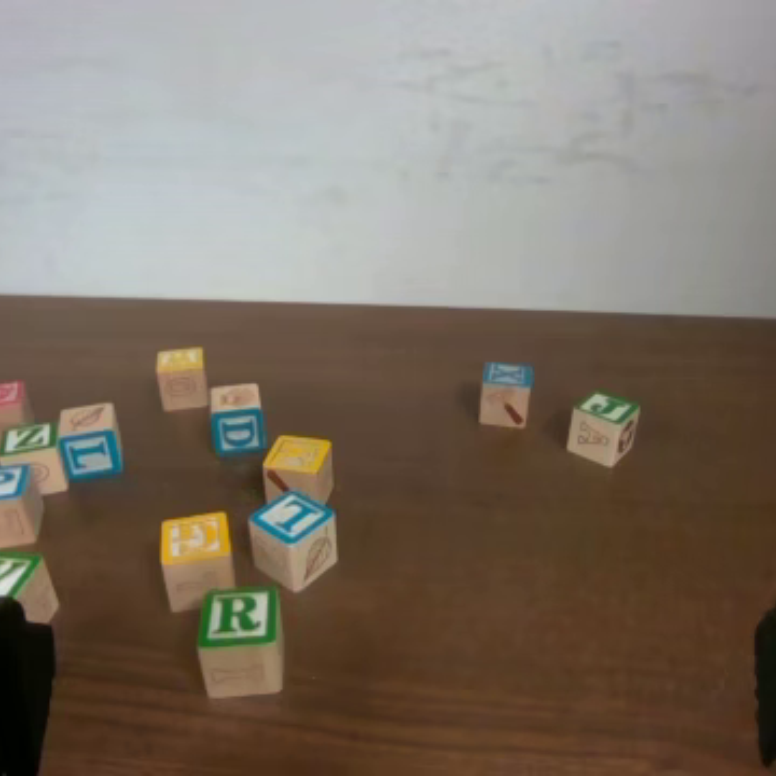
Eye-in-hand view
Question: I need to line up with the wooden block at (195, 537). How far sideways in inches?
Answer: left by 3.3 in

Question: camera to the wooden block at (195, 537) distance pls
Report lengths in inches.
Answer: approx. 12.6 in

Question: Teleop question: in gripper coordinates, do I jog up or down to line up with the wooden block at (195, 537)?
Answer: down

